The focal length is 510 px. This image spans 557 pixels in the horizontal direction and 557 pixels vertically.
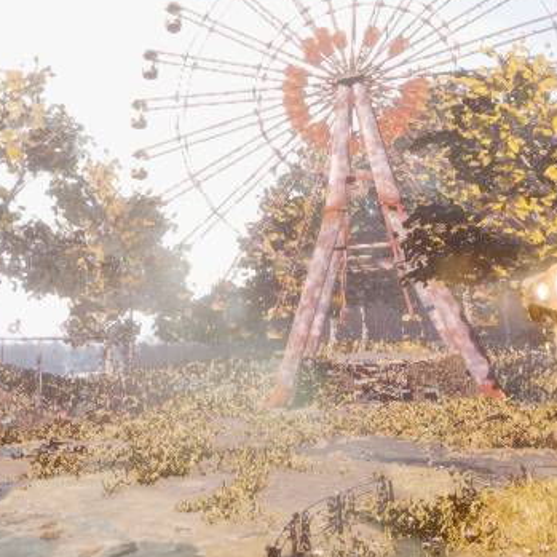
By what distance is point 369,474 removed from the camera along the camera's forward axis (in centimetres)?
1818

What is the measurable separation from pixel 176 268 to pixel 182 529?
35593 millimetres

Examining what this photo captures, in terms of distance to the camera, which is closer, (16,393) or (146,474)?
(146,474)

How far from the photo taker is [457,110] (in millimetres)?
28745

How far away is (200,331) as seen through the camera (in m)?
63.1

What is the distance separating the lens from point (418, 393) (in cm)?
4052

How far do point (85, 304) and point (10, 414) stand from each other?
39383mm

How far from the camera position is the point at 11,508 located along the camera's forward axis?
14.6 meters

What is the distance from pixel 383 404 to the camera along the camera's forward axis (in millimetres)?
37869

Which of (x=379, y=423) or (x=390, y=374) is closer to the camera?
(x=379, y=423)

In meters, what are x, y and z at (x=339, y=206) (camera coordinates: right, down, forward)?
(4.56, -5.83, 41.88)

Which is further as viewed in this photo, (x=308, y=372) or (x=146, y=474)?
(x=308, y=372)

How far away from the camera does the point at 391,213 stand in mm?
40905

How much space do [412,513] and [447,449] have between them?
1336cm

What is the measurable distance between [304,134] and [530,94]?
2305 centimetres

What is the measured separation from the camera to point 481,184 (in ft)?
98.9

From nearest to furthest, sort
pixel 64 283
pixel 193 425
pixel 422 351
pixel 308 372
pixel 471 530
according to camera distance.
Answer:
pixel 471 530, pixel 193 425, pixel 308 372, pixel 64 283, pixel 422 351

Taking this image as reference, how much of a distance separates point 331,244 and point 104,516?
3037cm

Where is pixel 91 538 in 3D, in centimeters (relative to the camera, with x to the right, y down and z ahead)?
(-457, 629, 1211)

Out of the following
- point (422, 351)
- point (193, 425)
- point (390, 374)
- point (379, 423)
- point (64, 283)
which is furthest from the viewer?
point (422, 351)

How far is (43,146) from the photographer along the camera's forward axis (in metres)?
48.6

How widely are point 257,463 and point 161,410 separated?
71.2ft

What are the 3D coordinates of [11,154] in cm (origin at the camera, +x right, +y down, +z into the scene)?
(-2610, -1217, 4618)
